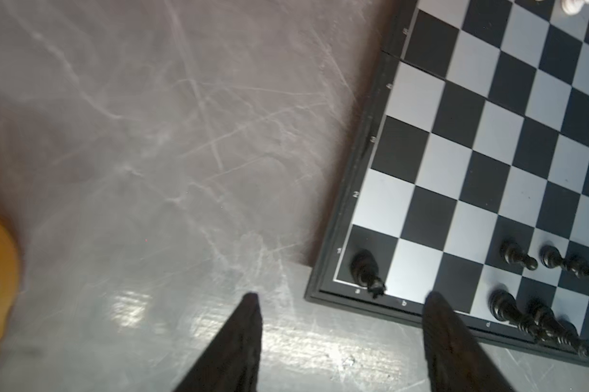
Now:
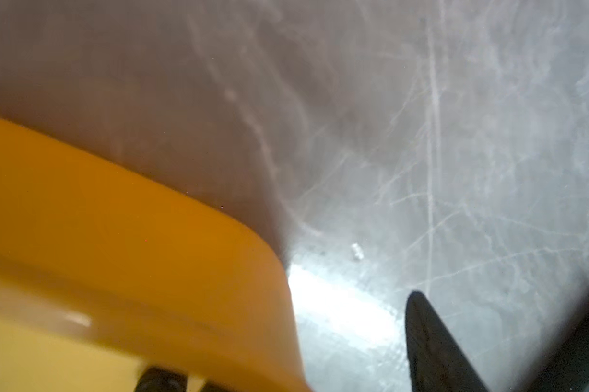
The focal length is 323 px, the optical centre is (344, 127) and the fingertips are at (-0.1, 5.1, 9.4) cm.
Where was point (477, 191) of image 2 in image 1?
[227, 72]
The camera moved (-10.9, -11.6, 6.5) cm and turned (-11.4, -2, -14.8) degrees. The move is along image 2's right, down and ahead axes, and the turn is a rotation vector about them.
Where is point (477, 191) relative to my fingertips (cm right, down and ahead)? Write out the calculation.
Same point in image 1: (227, 72)
Lens distortion: small
With the camera's turn undone = (227, 72) rotated by (11.4, 2, 14.8) degrees = (260, -25)
Shift in x = 260 - 477 = -217 px
Pixels from centre = 260 - 344 = -84 px
Depth = (focal length * move right - pixels from centre * move ahead) / shift = (323 * (-10.9) - (-84) * 6.5) / (-217) = (-3520.7 - (-546)) / (-217) = -2974.7 / (-217) = 13.7 cm
Right of the camera ~ 5.7 cm
Down from the camera ~ 2.5 cm
Offset = (right, down, depth) - fingertips = (5.7, 2.5, 13.7) - (-0.1, 5.1, 9.4) = (5.8, -2.6, 4.3) cm
Would closing now pinch that exact spot? no
